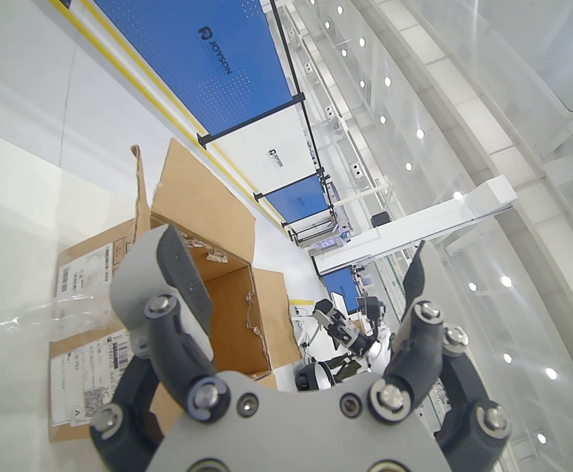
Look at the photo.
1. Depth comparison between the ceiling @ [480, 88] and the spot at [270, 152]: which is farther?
The ceiling @ [480, 88] sits farther back.
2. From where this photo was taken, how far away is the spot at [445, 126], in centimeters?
It's roughly 532.0 cm from the lens.
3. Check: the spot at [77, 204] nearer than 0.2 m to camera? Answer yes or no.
No.
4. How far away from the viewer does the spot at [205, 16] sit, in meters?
I'd say 1.610 m.
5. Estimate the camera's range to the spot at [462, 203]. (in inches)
About 197.2 in from the camera.
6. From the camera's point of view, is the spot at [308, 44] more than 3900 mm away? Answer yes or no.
Yes.
